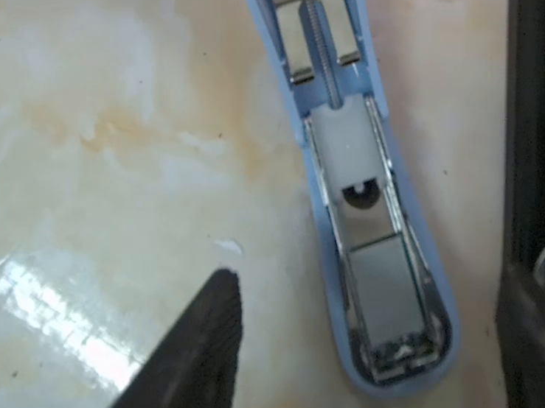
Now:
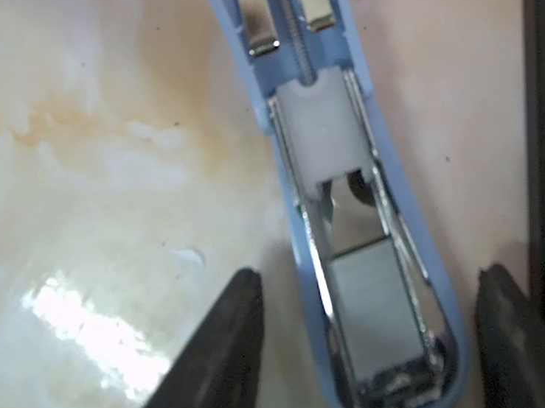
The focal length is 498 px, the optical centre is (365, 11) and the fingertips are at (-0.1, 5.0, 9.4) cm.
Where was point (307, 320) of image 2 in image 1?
[329, 300]
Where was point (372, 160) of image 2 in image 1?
[387, 172]
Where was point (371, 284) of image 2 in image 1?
[383, 272]
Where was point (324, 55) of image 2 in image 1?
[350, 84]
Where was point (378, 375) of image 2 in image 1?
[388, 345]
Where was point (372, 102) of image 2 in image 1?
[387, 124]
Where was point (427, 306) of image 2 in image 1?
[428, 290]
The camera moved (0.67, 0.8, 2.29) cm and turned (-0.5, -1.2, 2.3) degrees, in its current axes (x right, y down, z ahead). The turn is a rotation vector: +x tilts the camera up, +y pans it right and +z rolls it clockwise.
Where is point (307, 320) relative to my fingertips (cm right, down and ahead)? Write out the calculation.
Same point in image 1: (329, 300)
Lens distortion: small
Without the rotation = (329, 300) rotated by (0.5, 1.2, -2.3) degrees = (351, 295)
Parallax in x = 351 - 307 = 44 px
Pixels from centre = 351 - 365 = -14 px
Depth = (focal length * move right - pixels from centre * move ahead) / parallax = (498 * 0.67 - (-14) * 2.29) / 44 = (333.66 - (-32.06)) / 44 = 365.72 / 44 = 8.3 cm
Right of the camera ~ -1.0 cm
Down from the camera ~ 4.8 cm
From the fingertips = (right, down, depth) - fingertips = (-1.0, 4.8, 8.3) - (-0.1, 5.0, 9.4) = (-0.9, -0.2, -1.1) cm
Between the fingers? yes
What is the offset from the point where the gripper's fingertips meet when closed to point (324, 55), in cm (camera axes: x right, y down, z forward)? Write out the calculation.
Same point in image 1: (350, 84)
Lens distortion: small
Without the rotation = (350, 84) rotated by (0.5, 1.2, -2.3) degrees = (363, 80)
Parallax in x = 363 - 324 = 39 px
Pixels from centre = 363 - 365 = -2 px
Depth = (focal length * move right - pixels from centre * move ahead) / parallax = (498 * 0.67 - (-2) * 2.29) / 39 = (333.66 - (-4.58)) / 39 = 338.24 / 39 = 8.7 cm
Right of the camera = (x - centre x) * depth / focal length = (324 - 365) * 8.7 / 498 = -0.7 cm
Down from the camera = (y - centre y) * depth / focal length = (55 - 11) * 8.7 / 498 = 0.8 cm
From the fingertips = (right, down, depth) - fingertips = (-0.7, 0.8, 8.7) - (-0.1, 5.0, 9.4) = (-0.6, -4.2, -0.7) cm
Between the fingers? no
